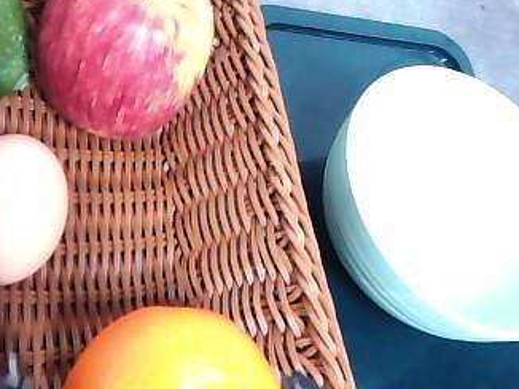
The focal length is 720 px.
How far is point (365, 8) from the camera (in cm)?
45.5
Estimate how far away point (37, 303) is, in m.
0.289
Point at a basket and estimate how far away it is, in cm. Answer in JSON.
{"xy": [188, 216], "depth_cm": 32.3}
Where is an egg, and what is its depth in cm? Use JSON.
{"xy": [7, 214], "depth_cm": 25.5}
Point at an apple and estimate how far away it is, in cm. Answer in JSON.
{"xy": [128, 23], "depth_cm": 27.0}
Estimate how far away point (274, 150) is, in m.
0.298
